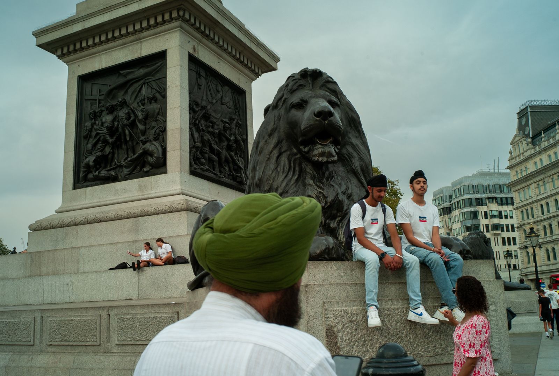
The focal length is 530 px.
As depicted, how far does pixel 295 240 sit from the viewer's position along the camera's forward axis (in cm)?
133

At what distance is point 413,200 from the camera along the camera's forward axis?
5.25 m

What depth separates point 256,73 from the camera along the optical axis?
48.5 ft

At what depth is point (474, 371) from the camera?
11.9ft

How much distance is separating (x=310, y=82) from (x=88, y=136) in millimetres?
8761

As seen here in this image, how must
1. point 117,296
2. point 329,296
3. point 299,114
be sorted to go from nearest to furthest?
point 329,296 → point 299,114 → point 117,296

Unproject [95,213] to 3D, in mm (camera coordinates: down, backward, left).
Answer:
(547, -11398, 3979)

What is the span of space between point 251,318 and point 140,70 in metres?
12.1

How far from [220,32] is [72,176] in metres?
4.99

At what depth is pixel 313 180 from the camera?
5352mm

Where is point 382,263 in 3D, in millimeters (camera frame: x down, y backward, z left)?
(672, -4711, -915)

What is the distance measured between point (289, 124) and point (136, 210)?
245 inches

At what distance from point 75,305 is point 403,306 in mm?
5200

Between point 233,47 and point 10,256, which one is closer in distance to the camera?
point 10,256

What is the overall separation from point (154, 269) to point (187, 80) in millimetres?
5058

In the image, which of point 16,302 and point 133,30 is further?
point 133,30

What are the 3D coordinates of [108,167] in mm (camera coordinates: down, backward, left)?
(-477, -12328, 4001)

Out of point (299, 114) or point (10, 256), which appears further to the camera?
point (10, 256)

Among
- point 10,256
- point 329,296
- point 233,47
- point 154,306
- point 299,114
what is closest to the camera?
point 329,296

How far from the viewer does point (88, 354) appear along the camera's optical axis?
23.6 ft

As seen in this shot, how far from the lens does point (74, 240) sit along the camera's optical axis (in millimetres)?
11258

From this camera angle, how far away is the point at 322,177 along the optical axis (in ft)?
17.7

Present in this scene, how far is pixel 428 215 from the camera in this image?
5148 mm
